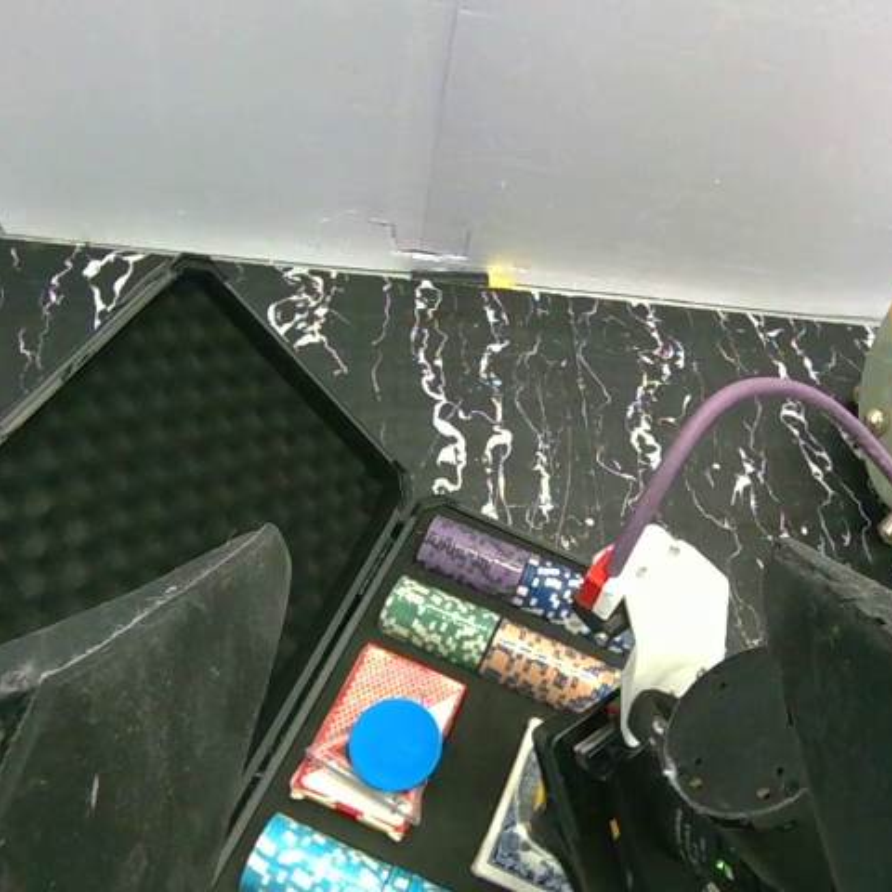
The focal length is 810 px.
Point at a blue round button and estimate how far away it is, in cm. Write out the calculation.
Pixel: (396, 734)
Opposite edges: (353, 766), (436, 725)
Size in pixels = sqrt((436 - 353)^2 + (766 - 725)^2) = 93 px
True size ≈ 4.8 cm
Depth = focal length * true size / size in pixels = 810 * 4.8 / 93 = 41.8 cm
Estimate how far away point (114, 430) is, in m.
0.421
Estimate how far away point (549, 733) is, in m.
0.325
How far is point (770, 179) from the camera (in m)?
0.732
